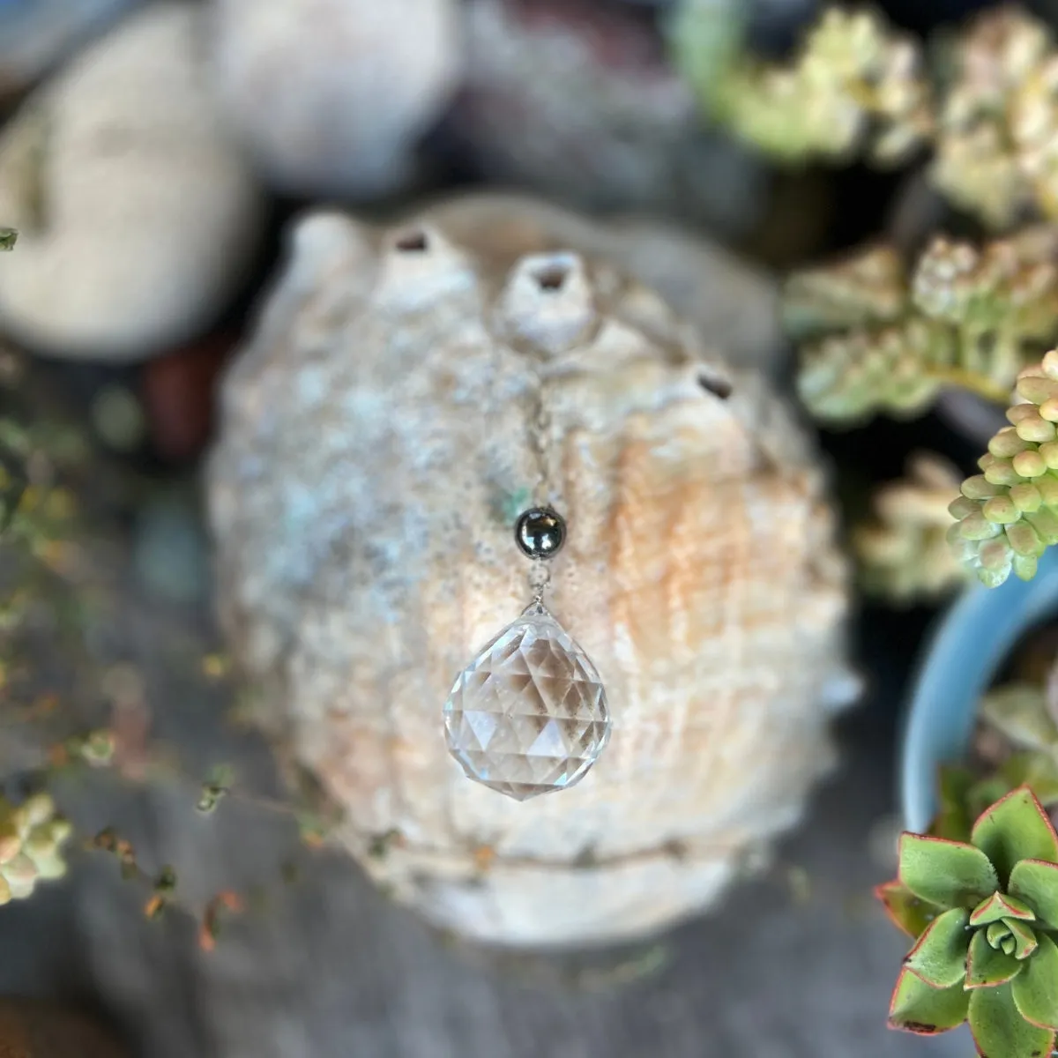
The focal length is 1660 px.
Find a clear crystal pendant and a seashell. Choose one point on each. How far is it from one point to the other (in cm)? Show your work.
Clear crystal pendant: pixel (527, 709), depth ≈ 25.7 cm
Seashell: pixel (441, 566), depth ≈ 28.9 cm
Offset in the image plane ≈ 2.6 cm
Depth offset = 28.9 − 25.7 = 3.2 cm
Total distance = √(offset in the image plane² + depth offset²) = √(2.6² + 3.2²) = 4.1 cm
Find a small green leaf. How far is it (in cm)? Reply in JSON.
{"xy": [945, 871], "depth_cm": 26.2}
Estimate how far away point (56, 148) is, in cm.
35.9
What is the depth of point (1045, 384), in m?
0.255
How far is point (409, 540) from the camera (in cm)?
29.4
